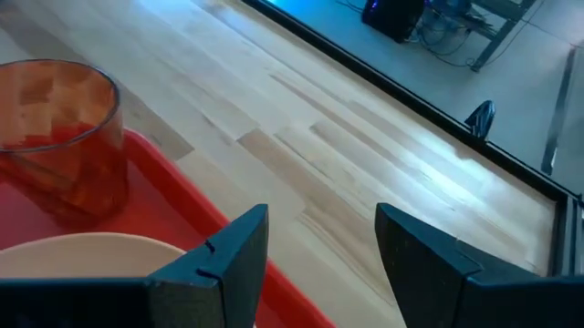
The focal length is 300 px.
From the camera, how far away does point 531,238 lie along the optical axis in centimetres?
38.0

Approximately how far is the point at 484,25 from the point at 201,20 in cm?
335.4

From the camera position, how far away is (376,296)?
0.283 m

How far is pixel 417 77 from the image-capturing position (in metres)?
2.438

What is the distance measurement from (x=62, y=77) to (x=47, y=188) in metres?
0.083

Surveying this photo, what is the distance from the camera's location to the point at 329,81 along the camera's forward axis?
49.7 cm

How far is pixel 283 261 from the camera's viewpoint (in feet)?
0.928

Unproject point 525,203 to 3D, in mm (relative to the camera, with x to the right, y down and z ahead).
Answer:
(324, 54, 420)

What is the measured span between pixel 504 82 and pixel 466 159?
294.3 cm

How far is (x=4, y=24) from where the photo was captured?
398mm

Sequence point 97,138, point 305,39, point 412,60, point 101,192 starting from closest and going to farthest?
1. point 97,138
2. point 101,192
3. point 305,39
4. point 412,60

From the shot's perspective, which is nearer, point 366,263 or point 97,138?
point 97,138

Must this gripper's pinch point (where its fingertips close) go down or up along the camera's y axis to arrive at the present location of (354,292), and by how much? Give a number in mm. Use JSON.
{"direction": "down", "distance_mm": 102}

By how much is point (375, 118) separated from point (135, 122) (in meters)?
0.332

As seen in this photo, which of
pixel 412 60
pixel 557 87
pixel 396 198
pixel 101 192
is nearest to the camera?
pixel 101 192

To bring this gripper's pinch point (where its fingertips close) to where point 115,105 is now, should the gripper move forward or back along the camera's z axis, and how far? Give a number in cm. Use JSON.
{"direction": "forward", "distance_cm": 9.3}

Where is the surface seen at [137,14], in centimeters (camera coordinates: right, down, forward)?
(-26.6, -25.1, 48.8)

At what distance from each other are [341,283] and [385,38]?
2927 mm

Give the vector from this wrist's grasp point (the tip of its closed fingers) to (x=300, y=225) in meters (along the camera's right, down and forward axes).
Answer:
(-0.008, 0.044, 0.203)

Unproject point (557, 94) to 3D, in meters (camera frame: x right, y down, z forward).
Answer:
(2.487, -0.685, 2.830)

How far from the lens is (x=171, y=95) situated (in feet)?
1.272

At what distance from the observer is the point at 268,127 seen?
0.394 meters

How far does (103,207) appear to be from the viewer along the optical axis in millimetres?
248

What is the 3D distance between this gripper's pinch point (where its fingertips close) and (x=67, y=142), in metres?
0.167

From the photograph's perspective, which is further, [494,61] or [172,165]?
[494,61]

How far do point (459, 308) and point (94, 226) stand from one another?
0.292m
